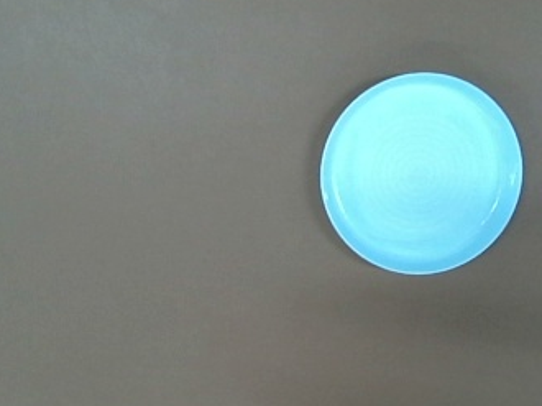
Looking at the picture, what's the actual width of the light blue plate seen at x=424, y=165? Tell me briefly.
Around 185 millimetres across.
